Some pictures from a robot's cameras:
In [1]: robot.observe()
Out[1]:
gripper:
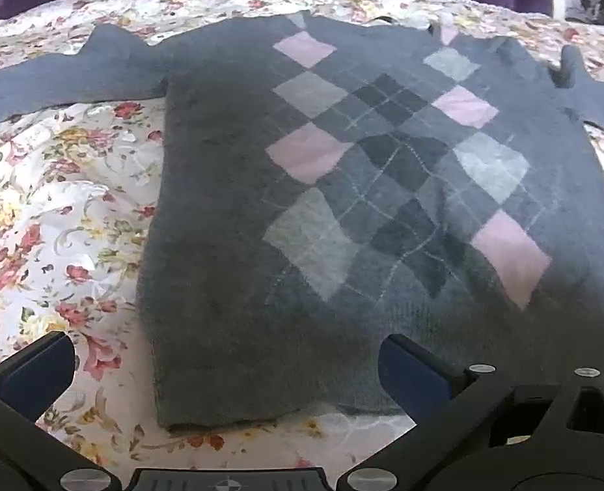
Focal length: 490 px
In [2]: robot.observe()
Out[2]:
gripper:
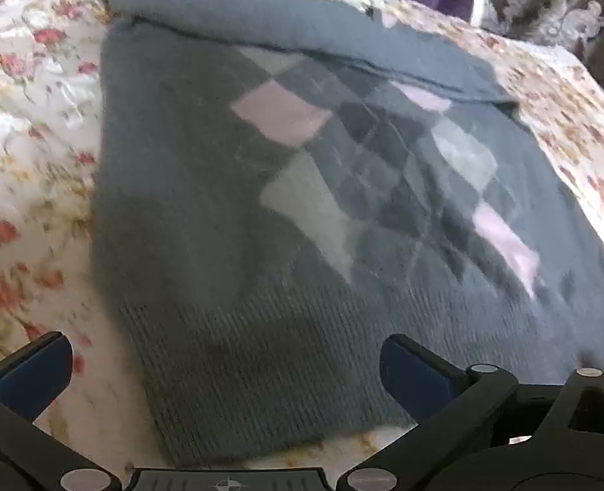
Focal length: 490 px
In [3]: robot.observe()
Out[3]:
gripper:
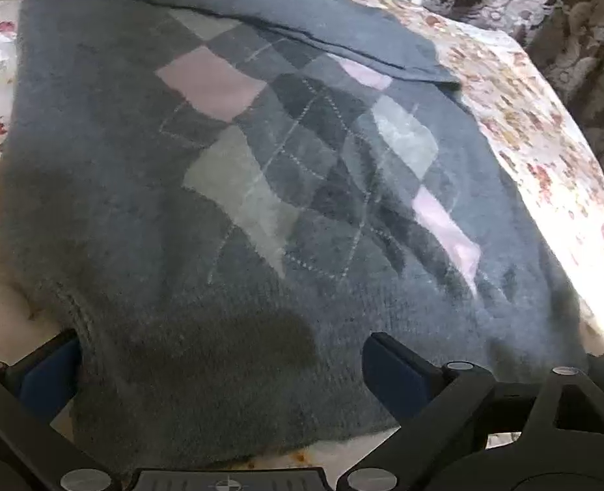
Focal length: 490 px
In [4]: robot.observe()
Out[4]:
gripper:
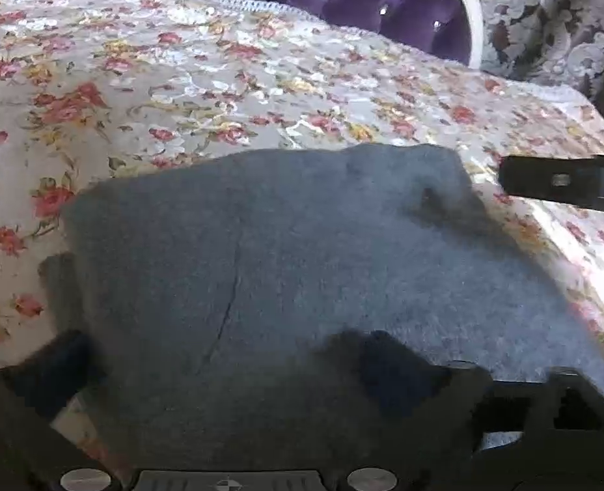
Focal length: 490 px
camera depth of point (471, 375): 10 centimetres
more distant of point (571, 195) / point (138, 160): point (138, 160)
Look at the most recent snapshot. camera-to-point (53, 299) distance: 16 centimetres
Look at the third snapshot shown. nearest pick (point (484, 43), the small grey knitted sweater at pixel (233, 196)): the small grey knitted sweater at pixel (233, 196)
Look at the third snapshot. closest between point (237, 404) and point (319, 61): point (237, 404)
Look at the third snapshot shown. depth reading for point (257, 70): 28 centimetres
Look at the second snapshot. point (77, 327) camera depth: 15 centimetres
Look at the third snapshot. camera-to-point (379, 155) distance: 28 centimetres
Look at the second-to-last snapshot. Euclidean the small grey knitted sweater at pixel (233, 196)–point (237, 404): 8 centimetres
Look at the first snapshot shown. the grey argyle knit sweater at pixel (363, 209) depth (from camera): 30 centimetres
